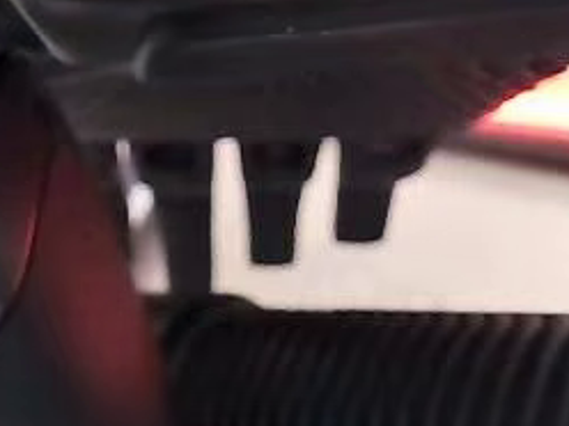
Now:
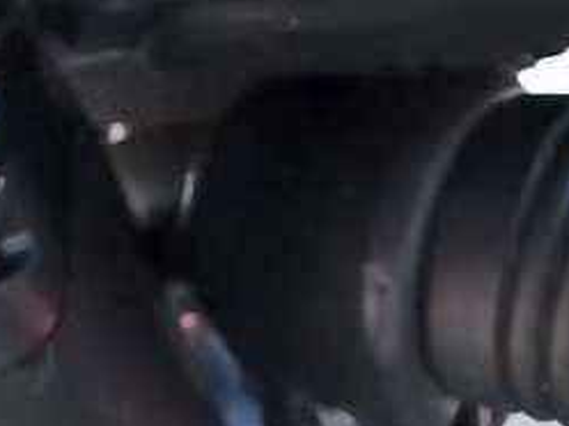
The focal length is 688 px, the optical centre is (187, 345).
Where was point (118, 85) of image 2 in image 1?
on the gripper
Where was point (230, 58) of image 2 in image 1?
on the gripper
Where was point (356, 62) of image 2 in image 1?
on the gripper
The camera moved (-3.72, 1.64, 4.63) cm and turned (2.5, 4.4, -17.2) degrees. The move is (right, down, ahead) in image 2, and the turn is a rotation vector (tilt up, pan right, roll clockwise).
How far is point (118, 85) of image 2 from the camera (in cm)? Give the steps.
Match in image 1: it moves with the camera, so can't triangulate
Depth ≈ 7.2 cm
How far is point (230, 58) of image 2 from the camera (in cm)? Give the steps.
Match in image 1: it moves with the camera, so can't triangulate
Depth ≈ 6.2 cm
